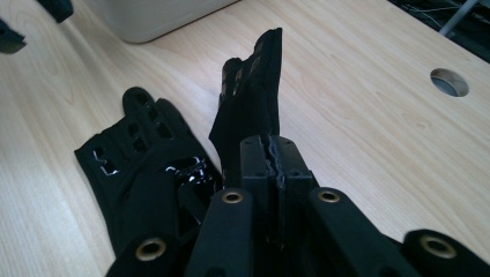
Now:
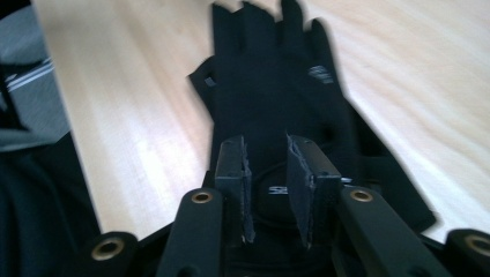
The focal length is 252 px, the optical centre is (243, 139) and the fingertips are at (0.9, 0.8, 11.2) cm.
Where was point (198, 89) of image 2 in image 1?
[83, 165]
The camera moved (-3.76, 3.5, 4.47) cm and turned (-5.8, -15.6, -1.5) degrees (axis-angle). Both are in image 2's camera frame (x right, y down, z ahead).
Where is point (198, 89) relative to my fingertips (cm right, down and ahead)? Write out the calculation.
Same point in image 1: (83, 165)
Lens distortion: small
Corrected for the turn = (83, 165) rotated by (5.8, 15.6, 1.5) degrees = (167, 135)
Disparity in y = 135 − 89 = 46 px
Pixels from centre = 135 − 139 = -4 px
Depth = (focal length × move down − pixels from centre × move ahead) / disparity = (252 × 3.5 − (-4) × 4.47) / 46 = (882 − (-17.88)) / 46 = 899.88 / 46 = 19.6 cm
Right of the camera = (x − centre x) × depth / focal length = (198 − 243) × 19.6 / 252 = -3.5 cm
Down from the camera = (y − centre y) × depth / focal length = (89 − 139) × 19.6 / 252 = -3.9 cm
From the fingertips = (right, down, depth) − fingertips = (-3.5, -3.9, 19.6) − (0.9, 0.8, 11.2) = (-4.4, -4.7, 8.4) cm
Between the fingers? no
